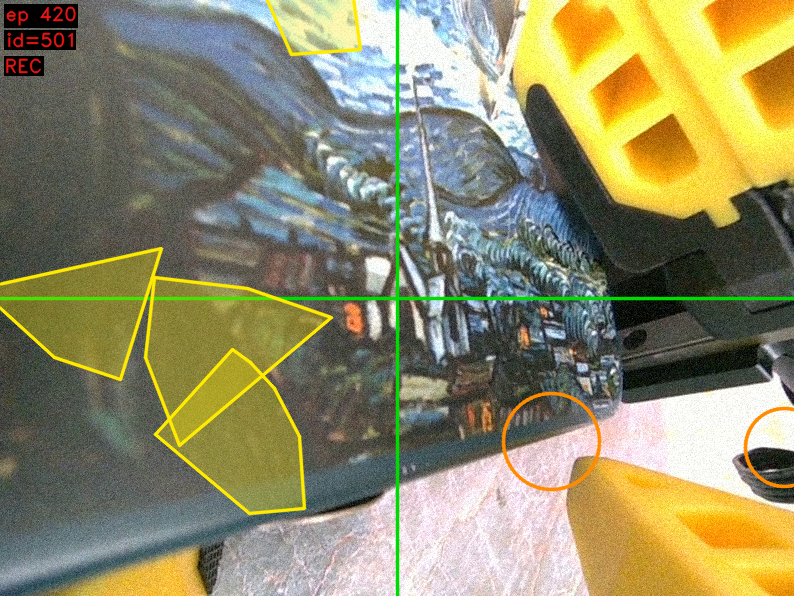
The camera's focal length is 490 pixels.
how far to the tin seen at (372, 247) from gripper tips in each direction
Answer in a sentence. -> To land the fingertips on the tin seen at (372, 247), translate the gripper 0.002 m left, 0.056 m up and 0.026 m back.
